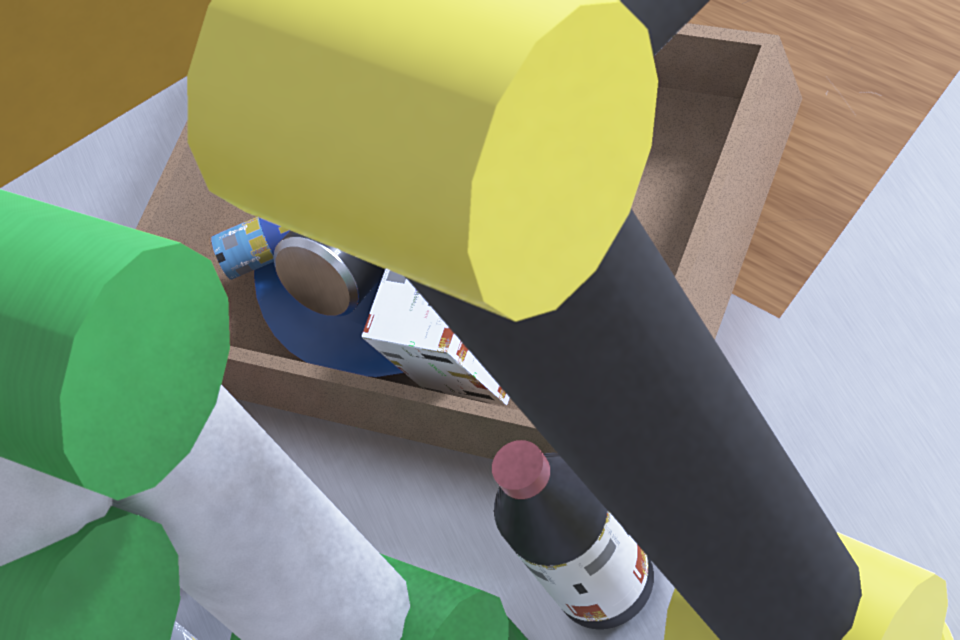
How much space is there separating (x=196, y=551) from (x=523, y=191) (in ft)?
1.369

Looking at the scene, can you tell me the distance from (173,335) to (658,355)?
0.214m

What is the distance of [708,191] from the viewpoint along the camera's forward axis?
4.631 ft

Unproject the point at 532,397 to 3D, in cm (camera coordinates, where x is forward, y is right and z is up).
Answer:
(85.1, 2.0, -2.9)

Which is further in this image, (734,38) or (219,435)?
(734,38)

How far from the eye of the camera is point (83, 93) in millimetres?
2798

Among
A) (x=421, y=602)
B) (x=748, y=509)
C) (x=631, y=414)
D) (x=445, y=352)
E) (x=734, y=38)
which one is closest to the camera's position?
(x=631, y=414)

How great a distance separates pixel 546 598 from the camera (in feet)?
4.594

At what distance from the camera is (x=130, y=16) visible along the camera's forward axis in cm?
283.4

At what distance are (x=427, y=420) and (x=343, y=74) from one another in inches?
29.73

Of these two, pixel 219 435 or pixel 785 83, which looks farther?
pixel 785 83

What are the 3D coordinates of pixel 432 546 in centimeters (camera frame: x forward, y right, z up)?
(144.4, -3.1, -14.5)

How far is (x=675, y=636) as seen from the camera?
120.0 cm

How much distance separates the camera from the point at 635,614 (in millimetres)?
1374

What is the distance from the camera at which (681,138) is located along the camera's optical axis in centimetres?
152.5

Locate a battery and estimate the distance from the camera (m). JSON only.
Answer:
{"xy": [247, 246], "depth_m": 1.538}

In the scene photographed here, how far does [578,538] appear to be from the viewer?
50.13 inches

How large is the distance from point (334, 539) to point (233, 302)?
1.548 ft
